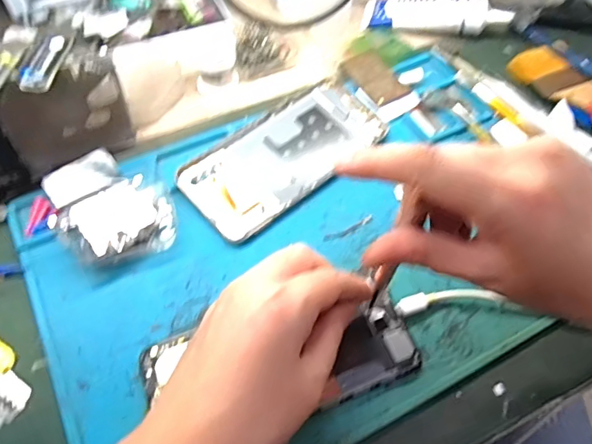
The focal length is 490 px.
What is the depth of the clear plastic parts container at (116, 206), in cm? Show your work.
Opposite edges: (47, 220), (175, 220)
Physical size: about 8.8 cm
Apparent size = 175 - 47 = 128 px
Distance from the camera = focal length * physical size / apparent size = 490 * 8.8 / 128 = 33.7 cm
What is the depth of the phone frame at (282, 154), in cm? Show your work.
Opposite edges: (199, 212), (357, 98)
Physical size: about 15.1 cm
Apparent size = sqrt((357 - 199)^2 + (212 - 98)^2) = 195 px
Distance from the camera = focal length * physical size / apparent size = 490 * 15.1 / 195 = 37.9 cm
